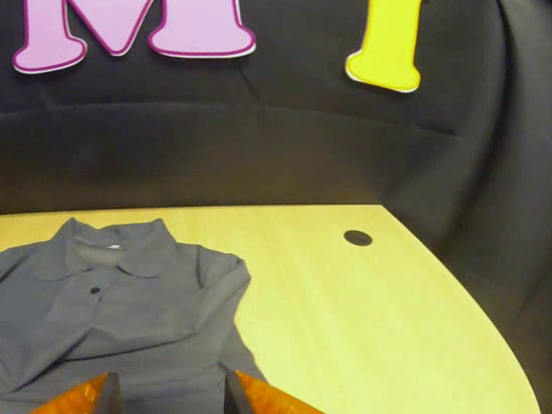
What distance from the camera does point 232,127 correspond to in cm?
51.9

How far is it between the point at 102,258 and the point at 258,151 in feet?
1.09

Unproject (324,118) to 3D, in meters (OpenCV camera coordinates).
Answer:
(0.094, -0.172, 0.554)

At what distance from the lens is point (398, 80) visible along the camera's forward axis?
0.53m

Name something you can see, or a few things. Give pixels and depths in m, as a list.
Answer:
- wooden table (383, 323): 0.398 m
- grey collared shirt (110, 312): 0.340 m

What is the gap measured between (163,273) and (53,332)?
18.3 cm

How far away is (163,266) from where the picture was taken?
44.2cm

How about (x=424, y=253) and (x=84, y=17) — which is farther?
(x=424, y=253)

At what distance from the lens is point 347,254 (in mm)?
542

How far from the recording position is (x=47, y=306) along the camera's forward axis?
32.5 centimetres

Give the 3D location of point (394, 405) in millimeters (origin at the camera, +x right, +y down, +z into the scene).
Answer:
(150, 221, 273)

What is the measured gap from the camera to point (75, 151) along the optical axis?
1.513ft

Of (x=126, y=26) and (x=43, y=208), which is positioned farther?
(x=43, y=208)

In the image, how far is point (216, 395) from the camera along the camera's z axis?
0.825 ft

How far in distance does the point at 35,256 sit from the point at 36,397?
1.017ft

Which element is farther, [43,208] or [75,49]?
[43,208]

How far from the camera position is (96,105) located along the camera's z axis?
1.380 feet

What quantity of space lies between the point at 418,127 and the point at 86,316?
2.278ft
